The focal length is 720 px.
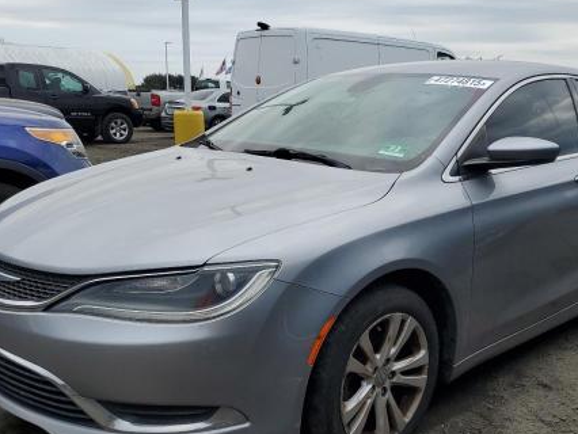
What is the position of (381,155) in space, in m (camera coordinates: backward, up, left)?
(-3.10, 0.27, -0.40)

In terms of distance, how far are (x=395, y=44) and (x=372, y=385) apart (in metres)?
13.2

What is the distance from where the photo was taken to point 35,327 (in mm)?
2340

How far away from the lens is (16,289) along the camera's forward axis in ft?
8.19

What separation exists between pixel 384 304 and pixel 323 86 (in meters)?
1.83

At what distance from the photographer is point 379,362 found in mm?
2633

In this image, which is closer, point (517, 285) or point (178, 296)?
point (178, 296)

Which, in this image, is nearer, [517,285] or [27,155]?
[517,285]

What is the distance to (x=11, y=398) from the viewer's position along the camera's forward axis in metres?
2.55

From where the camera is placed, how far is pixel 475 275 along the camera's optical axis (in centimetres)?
297

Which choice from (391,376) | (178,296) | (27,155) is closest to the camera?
(178,296)

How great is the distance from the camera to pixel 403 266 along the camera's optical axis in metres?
2.63

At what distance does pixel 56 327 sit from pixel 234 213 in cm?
69

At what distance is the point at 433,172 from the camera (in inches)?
116

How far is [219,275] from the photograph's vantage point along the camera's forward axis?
7.43ft

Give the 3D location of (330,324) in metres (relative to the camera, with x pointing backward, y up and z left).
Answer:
(-2.39, -0.36, -0.14)

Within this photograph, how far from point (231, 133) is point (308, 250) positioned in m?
1.69

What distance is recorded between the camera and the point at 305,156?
10.7 ft

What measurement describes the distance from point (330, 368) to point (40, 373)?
937mm

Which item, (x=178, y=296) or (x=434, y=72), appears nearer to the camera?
(x=178, y=296)

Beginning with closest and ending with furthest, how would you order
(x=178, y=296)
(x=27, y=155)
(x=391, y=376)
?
(x=178, y=296) → (x=391, y=376) → (x=27, y=155)

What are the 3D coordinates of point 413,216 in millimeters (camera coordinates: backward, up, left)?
(-2729, 3, -474)

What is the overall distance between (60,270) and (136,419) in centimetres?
54
